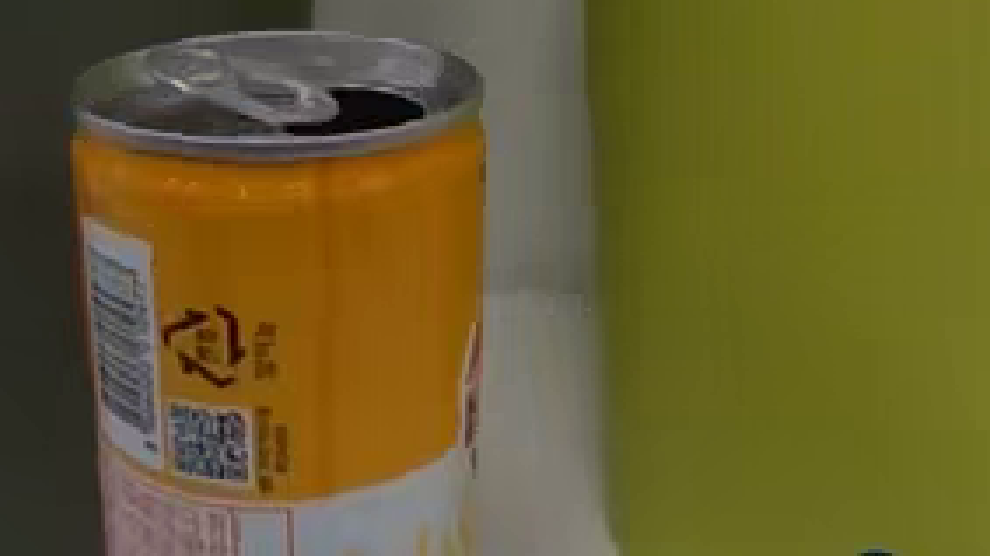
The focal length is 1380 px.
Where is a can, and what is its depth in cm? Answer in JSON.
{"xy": [288, 505], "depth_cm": 16.8}
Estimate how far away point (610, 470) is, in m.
0.309
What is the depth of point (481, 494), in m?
0.334
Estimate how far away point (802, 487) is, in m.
0.247
